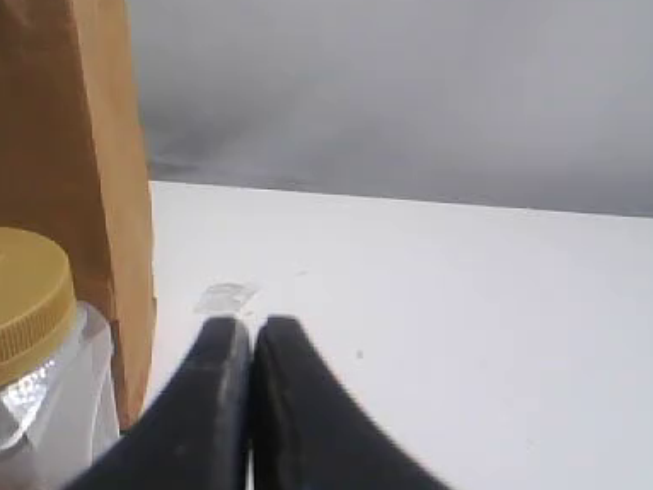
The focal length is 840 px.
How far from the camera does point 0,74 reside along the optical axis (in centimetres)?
35.8

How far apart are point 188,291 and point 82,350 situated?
29.3cm

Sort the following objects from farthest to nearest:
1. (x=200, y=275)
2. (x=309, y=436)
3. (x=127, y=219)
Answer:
(x=200, y=275) > (x=127, y=219) > (x=309, y=436)

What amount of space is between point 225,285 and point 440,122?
0.273m

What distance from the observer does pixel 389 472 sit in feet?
0.255

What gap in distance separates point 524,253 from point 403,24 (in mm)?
224

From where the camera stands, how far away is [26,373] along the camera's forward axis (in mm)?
269

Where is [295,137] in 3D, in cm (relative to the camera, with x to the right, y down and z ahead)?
(-2.9, -10.2, 79.7)

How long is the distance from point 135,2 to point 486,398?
0.489 metres

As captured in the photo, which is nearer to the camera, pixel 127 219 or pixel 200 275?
pixel 127 219

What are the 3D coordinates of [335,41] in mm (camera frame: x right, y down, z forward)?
(8, -181, 745)

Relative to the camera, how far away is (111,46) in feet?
1.371

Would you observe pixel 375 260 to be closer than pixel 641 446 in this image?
No

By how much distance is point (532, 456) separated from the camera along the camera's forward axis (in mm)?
451

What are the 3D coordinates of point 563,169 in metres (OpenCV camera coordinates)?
(0.206, -0.067, 0.762)

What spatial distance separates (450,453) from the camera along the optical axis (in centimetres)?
45.1

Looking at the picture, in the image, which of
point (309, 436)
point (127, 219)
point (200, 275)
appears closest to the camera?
point (309, 436)

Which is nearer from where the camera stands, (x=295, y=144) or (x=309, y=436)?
(x=309, y=436)

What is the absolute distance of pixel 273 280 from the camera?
24.05 inches

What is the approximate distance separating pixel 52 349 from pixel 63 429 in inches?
1.25

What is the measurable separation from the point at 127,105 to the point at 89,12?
9.5cm

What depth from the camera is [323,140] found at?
31.23 inches

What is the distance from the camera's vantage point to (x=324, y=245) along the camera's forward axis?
2.177 ft
